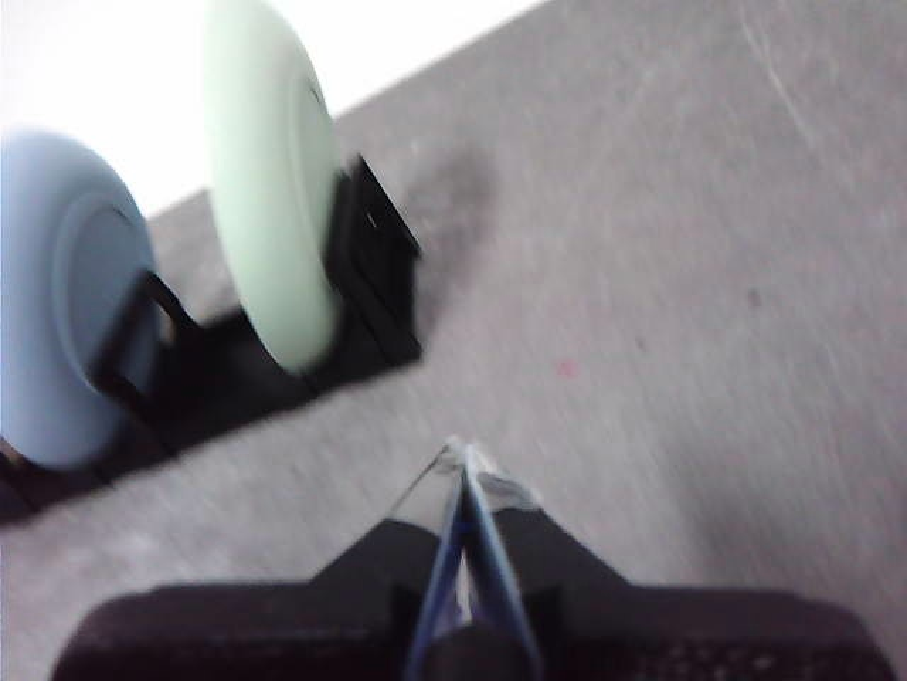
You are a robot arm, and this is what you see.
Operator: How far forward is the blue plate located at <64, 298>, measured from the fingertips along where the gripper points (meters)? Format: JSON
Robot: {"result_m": 0.220}
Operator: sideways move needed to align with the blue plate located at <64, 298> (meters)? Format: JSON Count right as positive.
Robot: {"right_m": -0.218}
